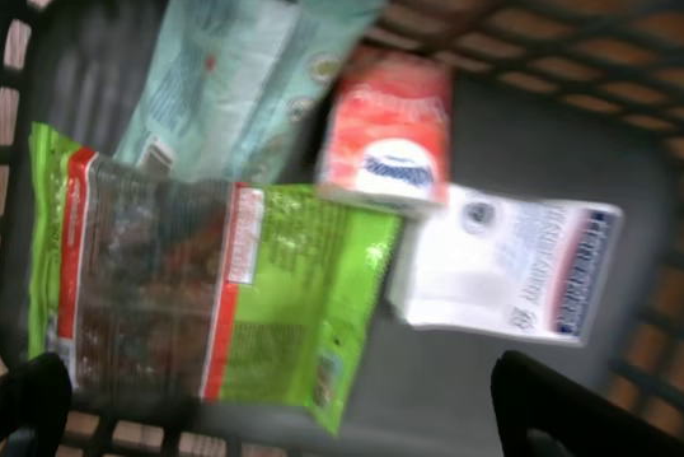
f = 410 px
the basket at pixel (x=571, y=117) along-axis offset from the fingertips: 15.5 cm
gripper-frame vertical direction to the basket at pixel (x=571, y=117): Up
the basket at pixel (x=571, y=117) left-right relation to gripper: Right
